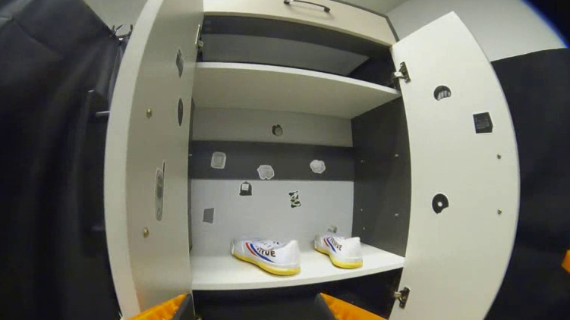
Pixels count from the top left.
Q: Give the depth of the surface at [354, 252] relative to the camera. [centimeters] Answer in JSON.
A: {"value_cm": 42.6}
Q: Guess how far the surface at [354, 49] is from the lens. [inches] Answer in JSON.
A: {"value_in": 23.7}
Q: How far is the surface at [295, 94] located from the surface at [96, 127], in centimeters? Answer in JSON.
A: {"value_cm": 74.4}
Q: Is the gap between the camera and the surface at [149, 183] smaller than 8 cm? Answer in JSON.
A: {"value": false}
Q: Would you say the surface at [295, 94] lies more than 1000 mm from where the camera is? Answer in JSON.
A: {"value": false}
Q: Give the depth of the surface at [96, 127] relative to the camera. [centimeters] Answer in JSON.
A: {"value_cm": 71.5}
